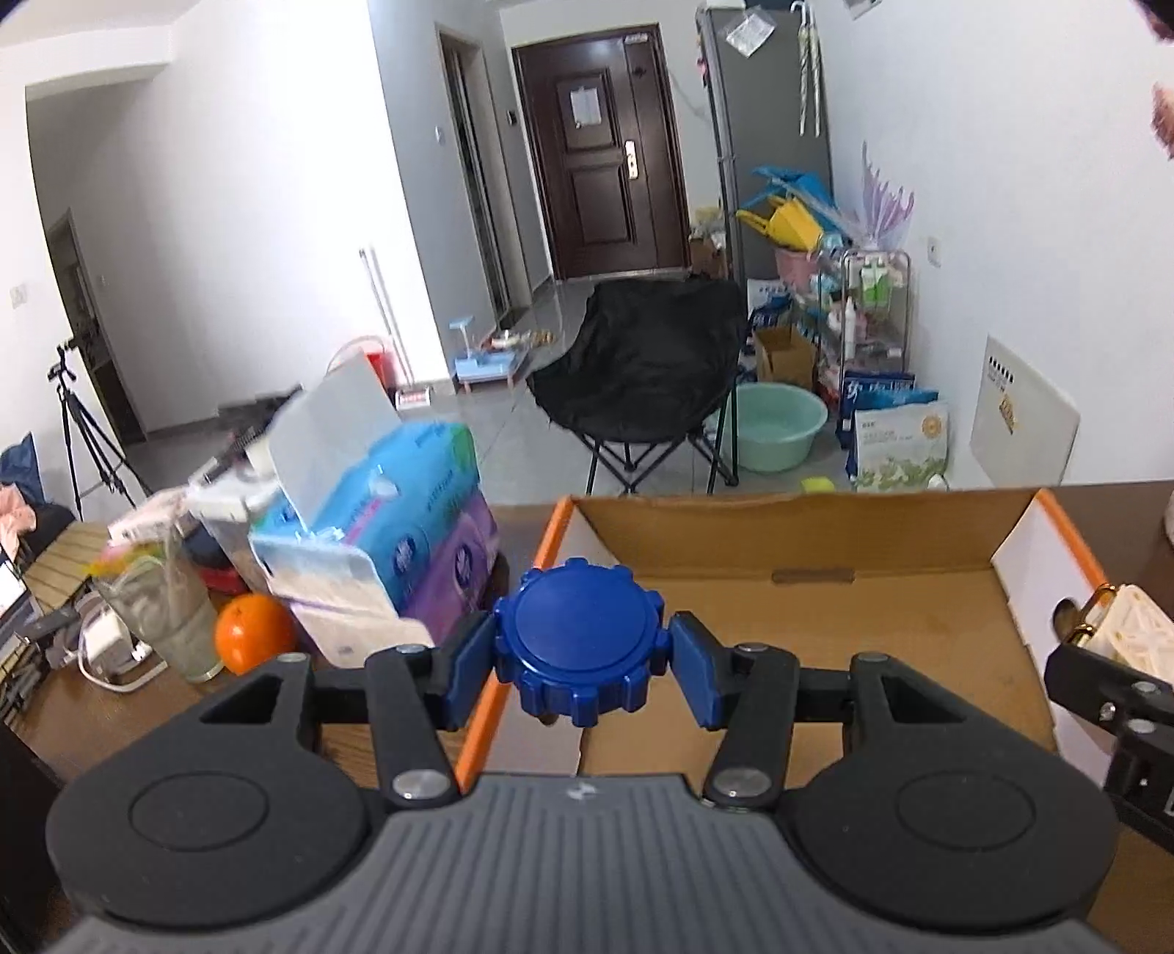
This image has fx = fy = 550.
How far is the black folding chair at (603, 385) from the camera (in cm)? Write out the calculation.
Physical span: about 53.6 cm
Opposite edges: (530, 389), (736, 380)
Span in the image = sqrt((736 - 530)^2 + (389 - 380)^2) = 206 px
Distance = focal length * physical span / span in the image = 550 * 53.6 / 206 = 143.1 cm
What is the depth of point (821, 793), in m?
0.054
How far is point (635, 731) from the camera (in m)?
0.286
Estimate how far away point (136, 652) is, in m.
0.372
